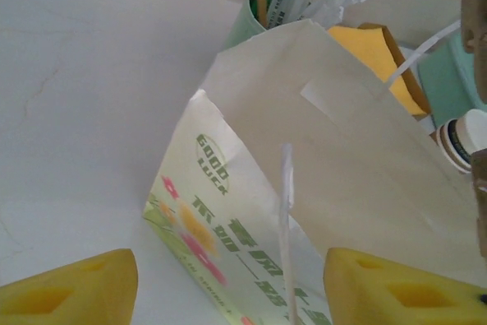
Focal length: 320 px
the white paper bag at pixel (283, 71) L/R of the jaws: right
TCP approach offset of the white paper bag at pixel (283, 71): 17 cm
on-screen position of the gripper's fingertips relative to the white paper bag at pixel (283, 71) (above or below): below
